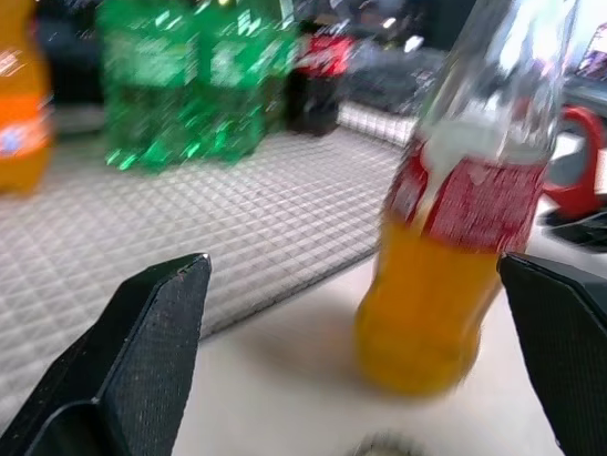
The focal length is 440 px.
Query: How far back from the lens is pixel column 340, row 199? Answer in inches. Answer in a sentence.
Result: Pixel column 340, row 199 lies at roughly 14.3 inches from the camera.
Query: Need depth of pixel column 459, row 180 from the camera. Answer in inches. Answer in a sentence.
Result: The camera is separated from pixel column 459, row 180 by 5.9 inches.
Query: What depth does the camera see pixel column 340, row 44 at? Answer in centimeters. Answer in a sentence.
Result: Measured from the camera, pixel column 340, row 44 is 44.0 centimeters away.
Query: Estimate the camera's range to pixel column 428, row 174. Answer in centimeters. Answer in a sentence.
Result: Pixel column 428, row 174 has a depth from the camera of 15.6 centimeters.
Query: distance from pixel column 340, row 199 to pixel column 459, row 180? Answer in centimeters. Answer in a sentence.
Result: A straight line from pixel column 340, row 199 to pixel column 459, row 180 would be 21.4 centimeters long.
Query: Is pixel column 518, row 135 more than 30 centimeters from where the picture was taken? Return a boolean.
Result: False
